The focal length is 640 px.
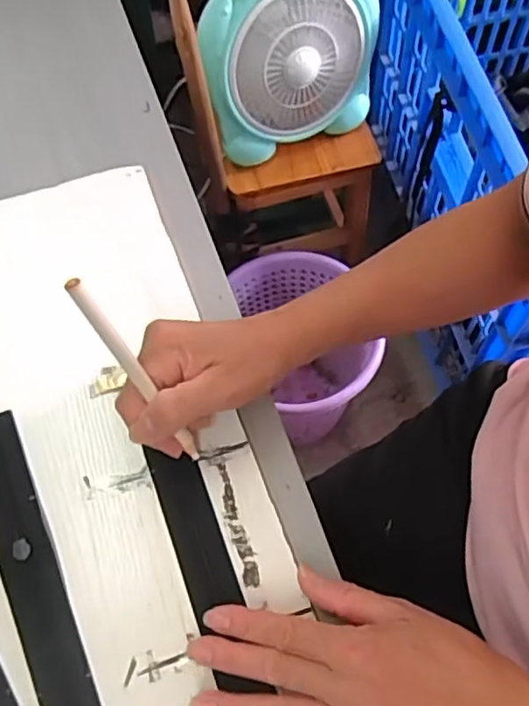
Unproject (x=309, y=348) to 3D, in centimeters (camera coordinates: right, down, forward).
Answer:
(3.0, -0.1, 40.9)

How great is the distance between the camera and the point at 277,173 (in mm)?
918

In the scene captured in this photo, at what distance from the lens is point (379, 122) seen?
3.811ft

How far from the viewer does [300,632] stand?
12.96 inches

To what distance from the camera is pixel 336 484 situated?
0.520m

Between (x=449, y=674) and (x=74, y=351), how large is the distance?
313mm

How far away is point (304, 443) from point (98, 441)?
2.508ft

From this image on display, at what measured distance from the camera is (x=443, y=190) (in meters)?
0.952

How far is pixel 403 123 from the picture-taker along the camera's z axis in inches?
41.55

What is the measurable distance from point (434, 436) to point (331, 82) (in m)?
0.558

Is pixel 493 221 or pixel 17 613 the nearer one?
pixel 17 613

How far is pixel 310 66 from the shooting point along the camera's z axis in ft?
2.757

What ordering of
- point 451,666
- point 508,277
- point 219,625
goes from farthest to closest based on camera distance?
1. point 508,277
2. point 219,625
3. point 451,666

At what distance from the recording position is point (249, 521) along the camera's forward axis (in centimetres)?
39.5

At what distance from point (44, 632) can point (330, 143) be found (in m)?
0.762

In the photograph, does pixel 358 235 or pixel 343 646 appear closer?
pixel 343 646

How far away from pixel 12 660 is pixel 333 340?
0.885 ft

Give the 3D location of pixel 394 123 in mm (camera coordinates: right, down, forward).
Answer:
(222, -372, 1093)

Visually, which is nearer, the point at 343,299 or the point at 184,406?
the point at 184,406

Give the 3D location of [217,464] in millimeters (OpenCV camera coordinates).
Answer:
(-29, 74, 413)

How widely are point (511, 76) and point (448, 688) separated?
1176 mm

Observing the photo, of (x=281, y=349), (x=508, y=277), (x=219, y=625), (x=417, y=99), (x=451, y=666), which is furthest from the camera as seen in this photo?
(x=417, y=99)

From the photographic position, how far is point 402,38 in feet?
3.260
